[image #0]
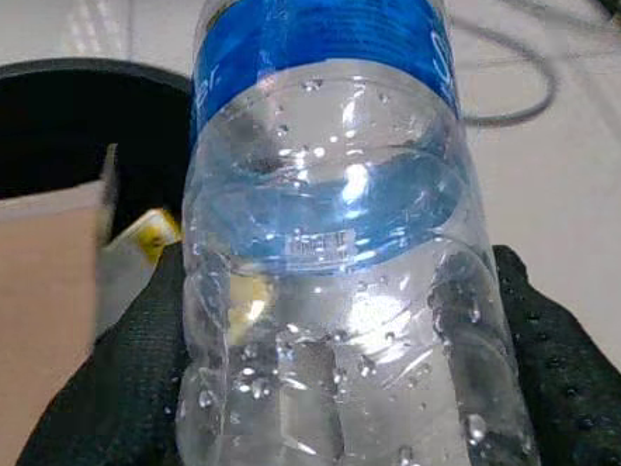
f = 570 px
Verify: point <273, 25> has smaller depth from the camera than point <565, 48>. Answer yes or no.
Yes

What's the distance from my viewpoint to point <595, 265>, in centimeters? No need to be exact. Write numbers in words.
Fifty-five centimetres

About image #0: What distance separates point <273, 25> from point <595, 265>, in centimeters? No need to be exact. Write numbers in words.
Fifty-four centimetres

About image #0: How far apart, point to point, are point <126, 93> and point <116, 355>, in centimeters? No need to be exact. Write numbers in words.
Twenty-seven centimetres

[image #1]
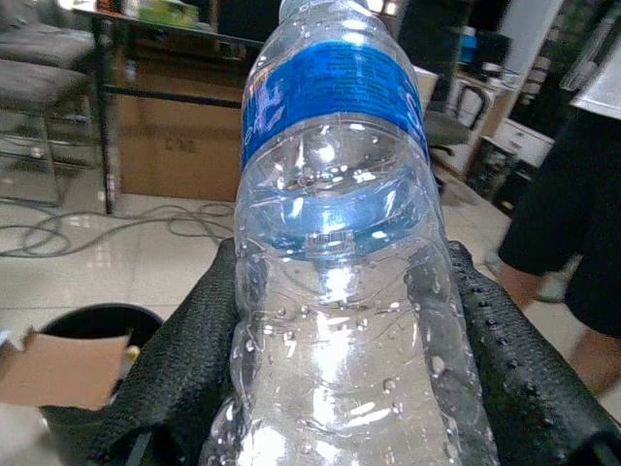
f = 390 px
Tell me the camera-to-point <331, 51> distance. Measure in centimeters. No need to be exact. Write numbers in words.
Nine centimetres

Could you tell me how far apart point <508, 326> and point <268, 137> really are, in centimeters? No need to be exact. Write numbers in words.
Six centimetres

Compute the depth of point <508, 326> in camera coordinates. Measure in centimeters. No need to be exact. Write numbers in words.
Seven centimetres

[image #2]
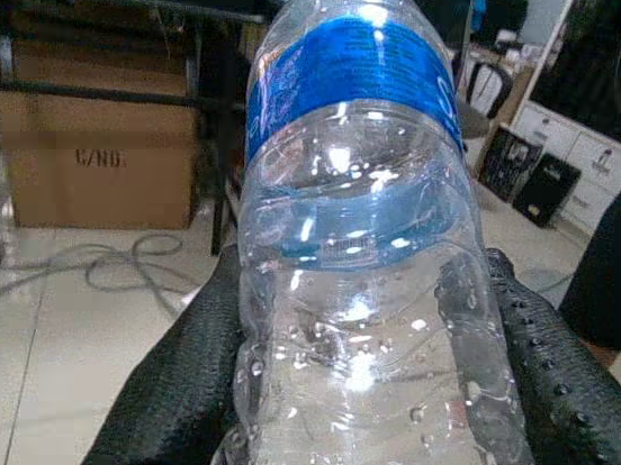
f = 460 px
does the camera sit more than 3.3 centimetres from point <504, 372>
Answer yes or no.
Yes

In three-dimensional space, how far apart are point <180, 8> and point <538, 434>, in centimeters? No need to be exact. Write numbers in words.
One hundred eighteen centimetres

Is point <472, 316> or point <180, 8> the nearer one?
Point <472, 316>

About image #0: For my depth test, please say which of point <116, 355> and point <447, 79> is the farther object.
Point <447, 79>

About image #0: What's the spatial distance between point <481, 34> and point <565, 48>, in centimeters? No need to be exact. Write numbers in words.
Eleven centimetres

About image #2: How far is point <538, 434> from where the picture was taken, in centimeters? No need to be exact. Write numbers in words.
Six centimetres

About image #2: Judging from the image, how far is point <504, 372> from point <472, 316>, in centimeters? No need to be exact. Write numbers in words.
One centimetre

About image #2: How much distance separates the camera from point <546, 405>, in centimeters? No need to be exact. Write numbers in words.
Six centimetres

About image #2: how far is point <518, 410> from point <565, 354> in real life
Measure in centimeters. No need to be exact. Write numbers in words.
One centimetre

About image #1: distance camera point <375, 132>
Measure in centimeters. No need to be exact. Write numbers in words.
Eight centimetres

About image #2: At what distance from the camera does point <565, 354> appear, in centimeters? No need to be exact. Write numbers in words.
Six centimetres

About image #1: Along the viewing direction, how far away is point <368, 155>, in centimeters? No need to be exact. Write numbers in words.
Eight centimetres

